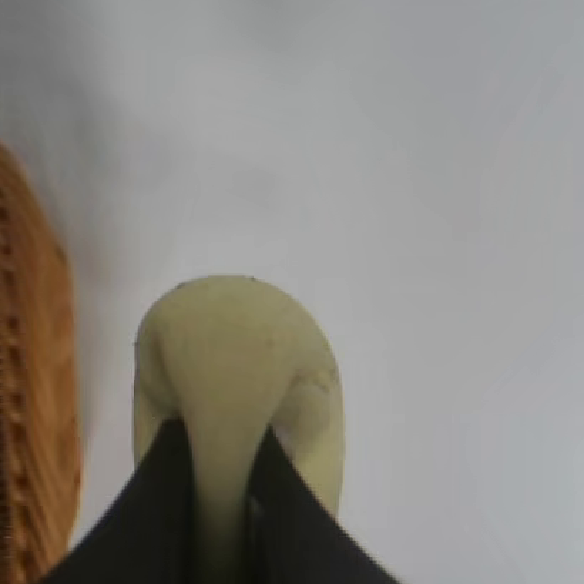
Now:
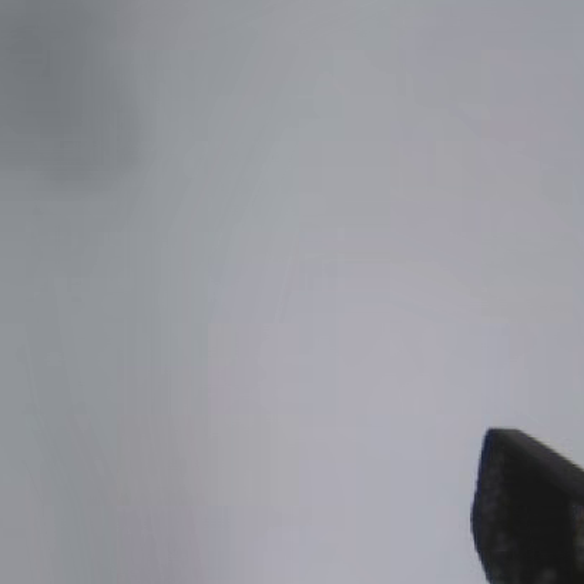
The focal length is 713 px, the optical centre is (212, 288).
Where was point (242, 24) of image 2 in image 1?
out of view
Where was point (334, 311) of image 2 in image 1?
out of view
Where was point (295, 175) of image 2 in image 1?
out of view
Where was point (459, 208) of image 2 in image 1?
out of view
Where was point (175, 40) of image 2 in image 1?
out of view
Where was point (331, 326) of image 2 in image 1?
out of view
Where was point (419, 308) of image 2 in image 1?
out of view
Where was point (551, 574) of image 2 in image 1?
on the gripper
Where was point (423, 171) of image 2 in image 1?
out of view
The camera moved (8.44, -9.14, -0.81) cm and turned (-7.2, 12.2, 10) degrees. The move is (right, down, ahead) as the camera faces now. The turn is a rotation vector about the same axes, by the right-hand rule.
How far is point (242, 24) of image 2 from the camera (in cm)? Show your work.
Match in image 1: out of view, so can't triangulate
Estimated depth ≈ 26.7 cm
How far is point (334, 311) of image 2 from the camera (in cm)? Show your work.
Match in image 1: out of view, so can't triangulate
Estimated depth ≈ 29.0 cm
